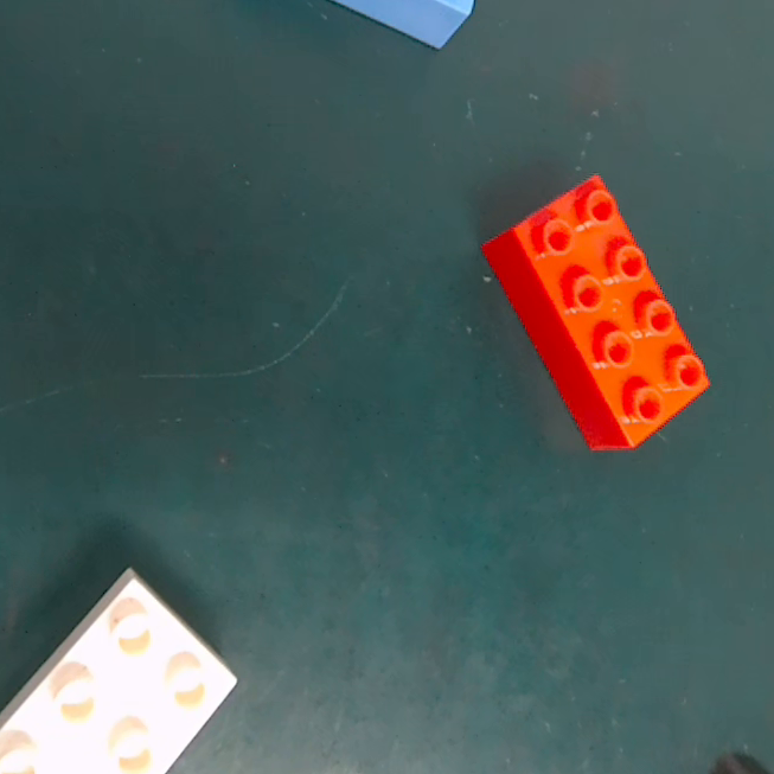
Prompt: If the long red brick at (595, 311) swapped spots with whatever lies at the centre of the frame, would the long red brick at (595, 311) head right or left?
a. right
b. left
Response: b

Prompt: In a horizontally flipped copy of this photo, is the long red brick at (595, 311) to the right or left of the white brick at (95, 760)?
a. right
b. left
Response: b

